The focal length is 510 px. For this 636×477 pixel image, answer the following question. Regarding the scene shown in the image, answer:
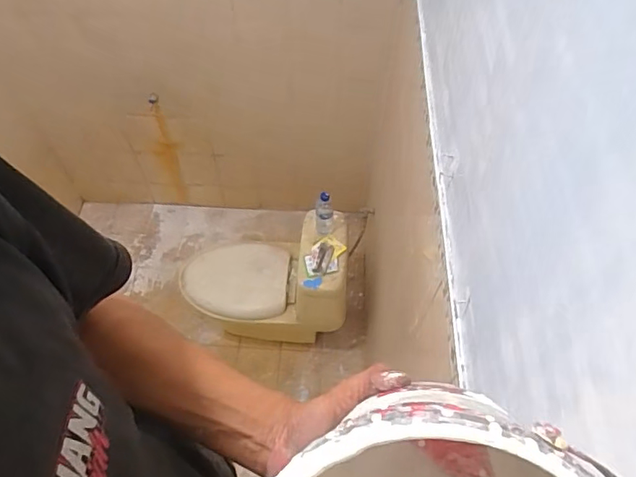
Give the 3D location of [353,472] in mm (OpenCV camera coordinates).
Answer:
(25, 162, 362)

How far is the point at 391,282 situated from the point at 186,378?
218.1cm

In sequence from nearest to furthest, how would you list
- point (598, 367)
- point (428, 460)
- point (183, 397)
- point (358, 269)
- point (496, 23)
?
point (428, 460)
point (183, 397)
point (598, 367)
point (496, 23)
point (358, 269)

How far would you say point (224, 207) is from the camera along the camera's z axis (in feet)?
8.867

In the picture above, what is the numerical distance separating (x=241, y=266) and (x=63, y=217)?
1.789 metres

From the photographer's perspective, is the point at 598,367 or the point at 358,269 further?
the point at 358,269

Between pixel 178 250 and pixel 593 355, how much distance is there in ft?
7.987

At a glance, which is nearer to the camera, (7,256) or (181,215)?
(7,256)

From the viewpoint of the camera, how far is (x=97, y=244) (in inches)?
13.82

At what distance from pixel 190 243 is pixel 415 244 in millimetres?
1174

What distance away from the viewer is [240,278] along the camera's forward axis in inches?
82.15

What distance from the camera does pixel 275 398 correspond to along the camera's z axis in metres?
0.407

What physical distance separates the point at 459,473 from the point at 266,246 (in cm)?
182.9

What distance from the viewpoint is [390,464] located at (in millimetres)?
363

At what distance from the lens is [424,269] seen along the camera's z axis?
2.430 meters

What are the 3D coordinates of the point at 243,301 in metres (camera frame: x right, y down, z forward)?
(-0.301, 0.252, 2.070)

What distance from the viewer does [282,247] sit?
2.256 metres

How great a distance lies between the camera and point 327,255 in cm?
184.3

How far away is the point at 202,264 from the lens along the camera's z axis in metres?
2.121

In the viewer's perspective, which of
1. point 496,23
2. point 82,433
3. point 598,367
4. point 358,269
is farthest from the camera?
point 358,269

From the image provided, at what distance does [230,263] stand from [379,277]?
81.6 centimetres

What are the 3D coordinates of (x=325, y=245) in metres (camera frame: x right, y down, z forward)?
(0.028, 0.023, 1.859)

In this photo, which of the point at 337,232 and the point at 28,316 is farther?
the point at 337,232
